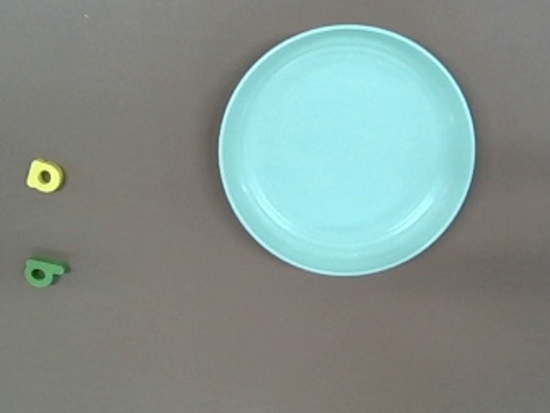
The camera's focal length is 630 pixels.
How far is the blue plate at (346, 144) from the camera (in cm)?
48.9
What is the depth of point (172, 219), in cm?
53.0
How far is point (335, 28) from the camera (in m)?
0.46
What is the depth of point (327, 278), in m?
0.55
